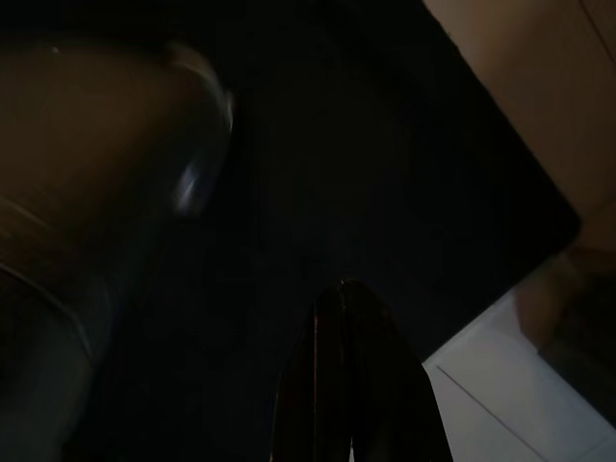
* **how much farther the spot at (x=344, y=295) is than the spot at (x=315, y=445):** 29 mm.
* **distance the spot at (x=344, y=295) to the spot at (x=315, y=445):** 35 mm.
* **the spot at (x=369, y=363) depth:** 72 mm.
